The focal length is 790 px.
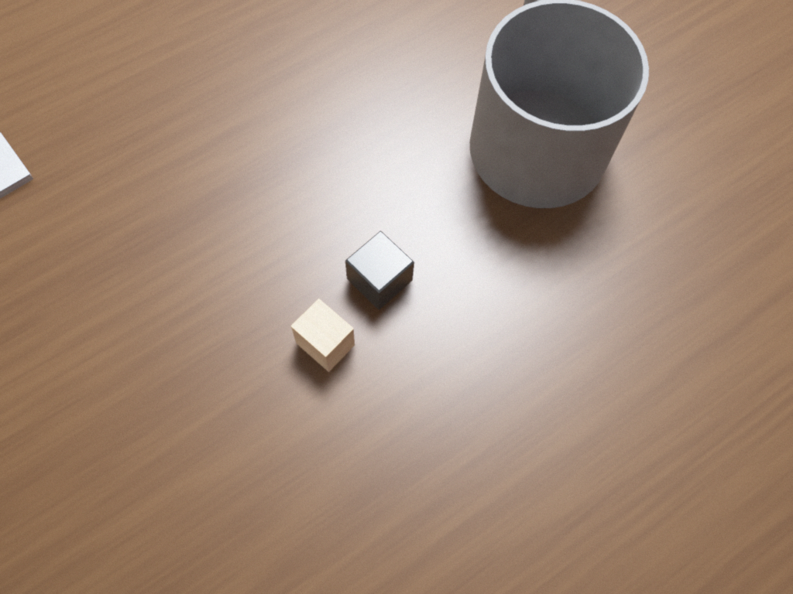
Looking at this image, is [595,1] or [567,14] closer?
[567,14]

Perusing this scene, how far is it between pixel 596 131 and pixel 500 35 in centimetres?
8.1

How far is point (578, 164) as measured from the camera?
0.443m

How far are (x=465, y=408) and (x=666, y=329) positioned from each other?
0.127m

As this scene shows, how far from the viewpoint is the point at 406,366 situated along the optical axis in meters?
0.446

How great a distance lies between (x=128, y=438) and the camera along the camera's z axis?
42.7cm

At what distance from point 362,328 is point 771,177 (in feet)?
0.910

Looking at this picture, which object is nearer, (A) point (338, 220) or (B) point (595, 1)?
(A) point (338, 220)

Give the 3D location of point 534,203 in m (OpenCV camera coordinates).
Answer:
(0.085, -0.057, 0.483)

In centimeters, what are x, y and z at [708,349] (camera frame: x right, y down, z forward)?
(17.9, 3.0, 45.3)

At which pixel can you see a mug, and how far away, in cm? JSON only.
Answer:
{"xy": [559, 86], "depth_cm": 50.8}

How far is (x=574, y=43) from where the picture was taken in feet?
1.546

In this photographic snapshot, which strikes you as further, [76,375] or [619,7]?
[619,7]

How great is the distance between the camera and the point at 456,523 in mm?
413

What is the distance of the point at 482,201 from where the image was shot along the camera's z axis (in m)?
0.488

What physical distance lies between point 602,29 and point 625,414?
0.219 metres

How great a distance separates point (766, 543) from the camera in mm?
413

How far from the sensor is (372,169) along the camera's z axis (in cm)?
49.5
